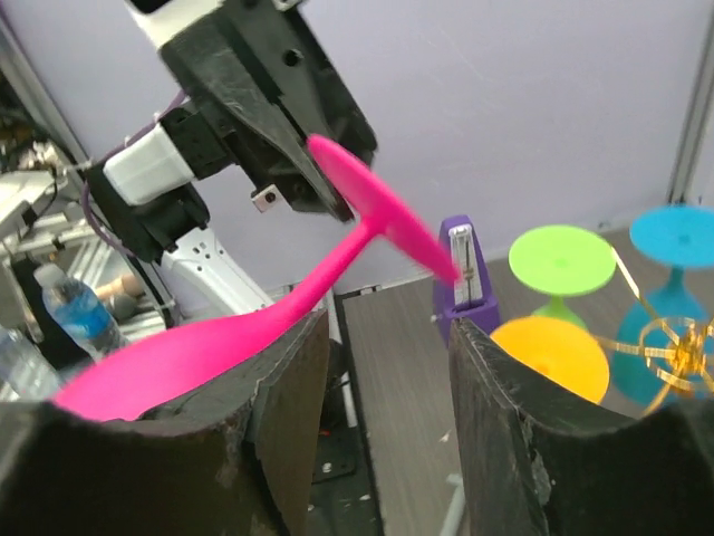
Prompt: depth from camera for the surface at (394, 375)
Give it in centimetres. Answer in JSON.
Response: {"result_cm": 73.3}

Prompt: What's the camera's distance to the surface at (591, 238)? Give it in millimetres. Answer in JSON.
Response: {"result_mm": 353}

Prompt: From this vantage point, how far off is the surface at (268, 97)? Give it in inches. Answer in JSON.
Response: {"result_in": 9.3}

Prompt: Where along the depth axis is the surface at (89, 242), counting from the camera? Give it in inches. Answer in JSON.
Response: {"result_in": 48.8}

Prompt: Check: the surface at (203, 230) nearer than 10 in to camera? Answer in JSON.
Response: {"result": false}

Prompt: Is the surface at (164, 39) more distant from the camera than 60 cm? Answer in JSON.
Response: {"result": false}

